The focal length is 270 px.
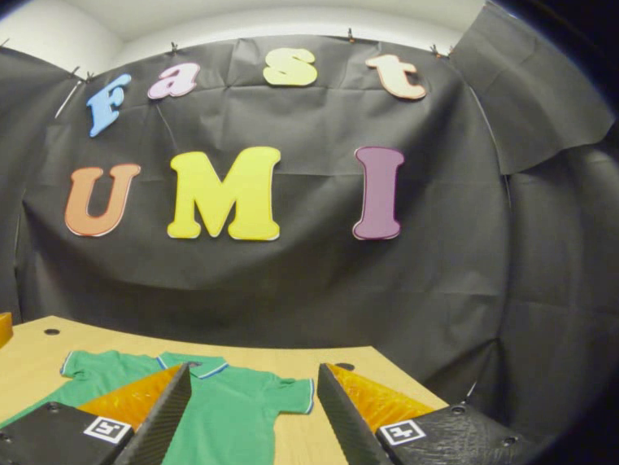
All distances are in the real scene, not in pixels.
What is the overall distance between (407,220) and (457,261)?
0.722ft

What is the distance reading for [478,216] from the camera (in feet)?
2.42

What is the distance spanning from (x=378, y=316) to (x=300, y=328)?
0.792 ft

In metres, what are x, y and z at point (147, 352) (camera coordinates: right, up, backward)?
(-0.416, -0.359, -0.520)

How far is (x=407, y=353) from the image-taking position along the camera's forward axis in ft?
2.27

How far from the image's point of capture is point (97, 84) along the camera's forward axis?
0.77 metres

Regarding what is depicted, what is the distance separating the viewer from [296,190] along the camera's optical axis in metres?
0.74

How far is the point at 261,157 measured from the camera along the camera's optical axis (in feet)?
2.46

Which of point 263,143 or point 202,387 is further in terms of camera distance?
point 263,143

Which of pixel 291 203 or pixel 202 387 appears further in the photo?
pixel 291 203

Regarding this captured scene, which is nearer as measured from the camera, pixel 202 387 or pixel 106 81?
pixel 202 387

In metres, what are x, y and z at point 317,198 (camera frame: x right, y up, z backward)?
(0.025, 0.110, -0.739)

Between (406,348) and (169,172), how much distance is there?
3.230 feet

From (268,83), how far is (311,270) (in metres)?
0.75

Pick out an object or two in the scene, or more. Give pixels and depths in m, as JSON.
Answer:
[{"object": "shirt", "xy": [222, 442], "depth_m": 0.254}]

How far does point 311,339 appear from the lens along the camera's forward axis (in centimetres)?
72.8

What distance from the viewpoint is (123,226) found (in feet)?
2.23

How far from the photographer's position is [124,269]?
656mm
